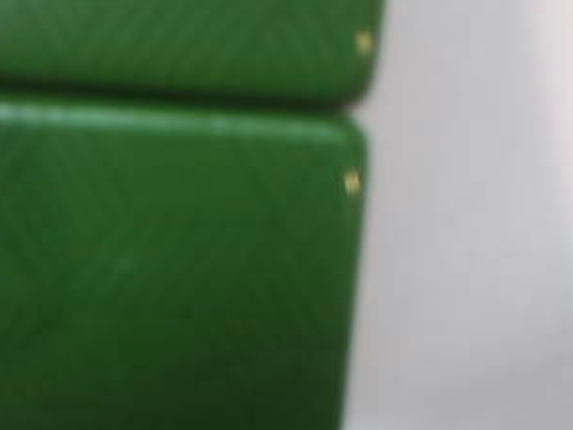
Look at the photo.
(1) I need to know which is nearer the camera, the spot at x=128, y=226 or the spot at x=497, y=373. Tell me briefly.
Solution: Should be the spot at x=128, y=226.
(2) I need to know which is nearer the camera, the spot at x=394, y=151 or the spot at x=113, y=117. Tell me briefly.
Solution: Should be the spot at x=113, y=117.
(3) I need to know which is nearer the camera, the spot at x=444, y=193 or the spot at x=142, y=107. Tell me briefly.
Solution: Should be the spot at x=142, y=107.
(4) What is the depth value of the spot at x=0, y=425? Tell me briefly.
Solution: I'd say 2.5 in.
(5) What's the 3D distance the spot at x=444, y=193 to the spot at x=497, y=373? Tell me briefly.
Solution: My estimate is 0.9 in.
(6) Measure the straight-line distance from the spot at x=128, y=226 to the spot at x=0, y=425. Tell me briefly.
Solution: About 0.7 in.
